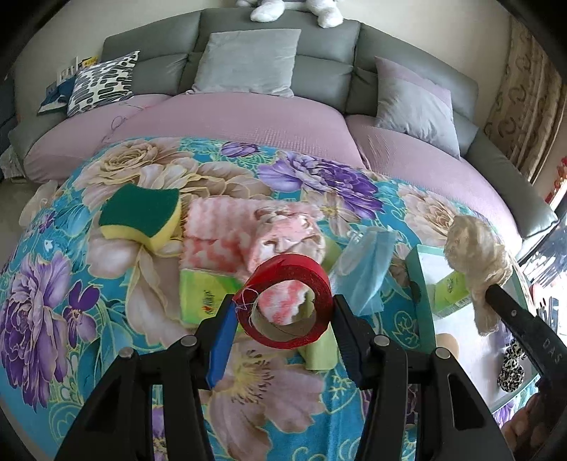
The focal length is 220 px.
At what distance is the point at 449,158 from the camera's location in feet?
1.927

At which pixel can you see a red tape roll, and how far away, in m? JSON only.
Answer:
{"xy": [287, 301], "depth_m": 0.178}

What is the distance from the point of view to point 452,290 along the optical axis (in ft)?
0.609

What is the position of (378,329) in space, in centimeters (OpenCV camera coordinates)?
(9.8, 8.7, 19.6)

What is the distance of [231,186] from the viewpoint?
29.9cm

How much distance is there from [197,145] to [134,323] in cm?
33.1

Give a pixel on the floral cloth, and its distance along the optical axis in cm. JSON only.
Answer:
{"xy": [106, 255], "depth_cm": 19.5}

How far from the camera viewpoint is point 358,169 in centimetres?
39.0

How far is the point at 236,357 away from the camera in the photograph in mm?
167

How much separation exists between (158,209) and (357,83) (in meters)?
0.973

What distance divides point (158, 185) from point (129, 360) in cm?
27.9

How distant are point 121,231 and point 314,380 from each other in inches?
9.89

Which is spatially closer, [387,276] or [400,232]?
[387,276]

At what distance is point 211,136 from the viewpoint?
16.00 inches

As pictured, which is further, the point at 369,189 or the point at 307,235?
the point at 369,189

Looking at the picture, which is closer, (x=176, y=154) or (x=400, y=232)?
(x=400, y=232)

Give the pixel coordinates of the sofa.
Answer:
[319, 46]

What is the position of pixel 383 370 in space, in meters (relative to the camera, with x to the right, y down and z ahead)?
(0.035, 0.044, 0.061)

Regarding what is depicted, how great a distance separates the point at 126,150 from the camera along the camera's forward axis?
0.333 meters

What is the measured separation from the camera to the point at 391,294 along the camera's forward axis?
22.3 centimetres
